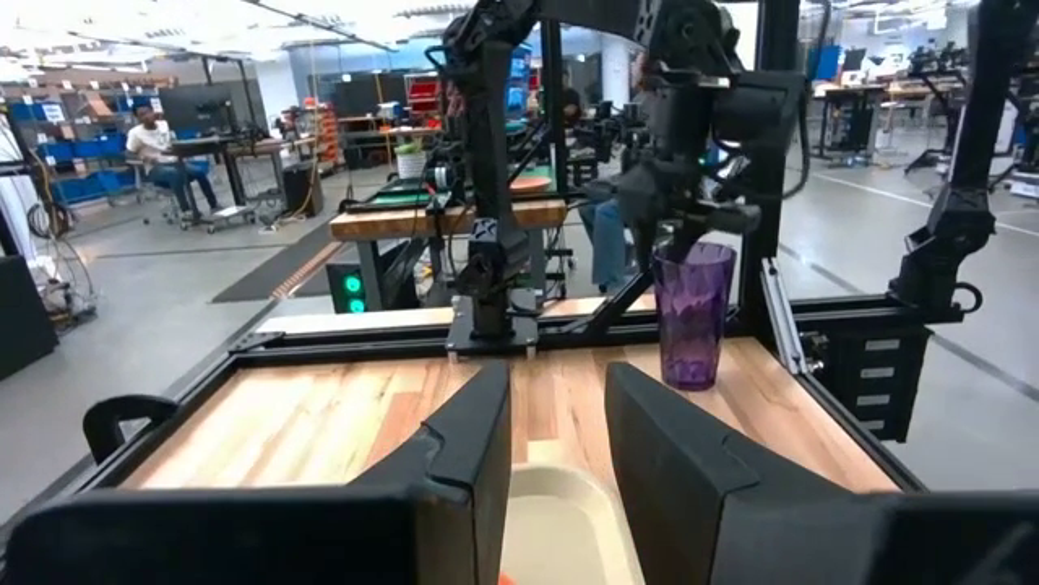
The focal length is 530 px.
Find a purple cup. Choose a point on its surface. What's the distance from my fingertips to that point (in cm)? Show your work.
Where the fingertips would meet: pixel (571, 389), depth ≈ 11.0 cm
Purple cup: pixel (695, 317), depth ≈ 59.2 cm
Forward = object depth - fingertip depth = 59.2 - 11.0 = 48.2 cm
Right of the fingertips ≈ 18.4 cm
Down from the fingertips ≈ 0.4 cm
Total distance = sqrt(forward^2 + right^2 + down^2) = sqrt(48.2^2 + 18.4^2 + 0.4^2) = 51.6 cm
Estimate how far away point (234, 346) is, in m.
0.762
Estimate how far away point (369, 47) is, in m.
4.949
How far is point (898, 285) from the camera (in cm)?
73.7
